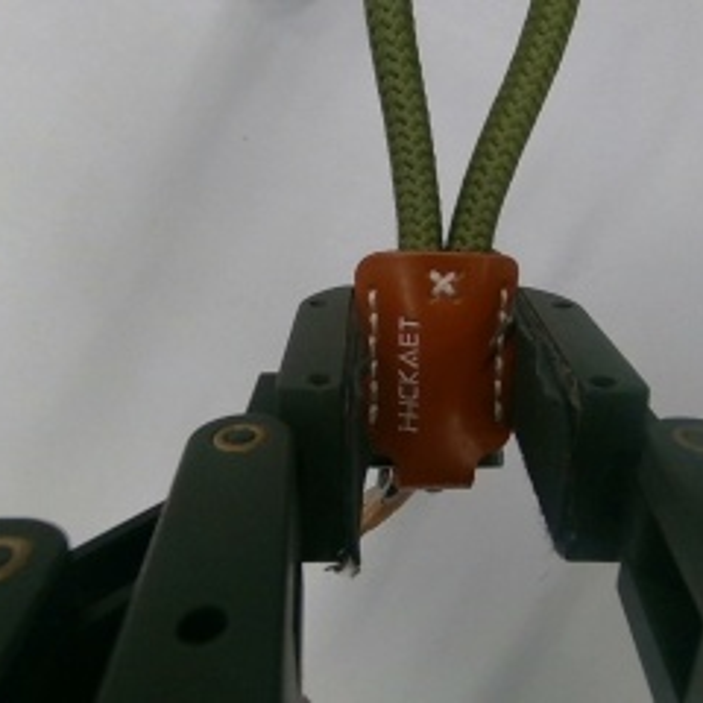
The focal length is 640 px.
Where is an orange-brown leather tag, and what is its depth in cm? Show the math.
Position in the image: (434, 297)
Edge pixels: (436, 253), (436, 487)
Apparent span = 487 − 253 = 234 px
Real span ≈ 4.0 cm
Depth = focal length × real span / apparent span = 640 × 4.0 / 234 = 10.9 cm
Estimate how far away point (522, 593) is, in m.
0.238
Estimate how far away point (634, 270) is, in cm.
23.6
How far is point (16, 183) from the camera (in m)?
0.243
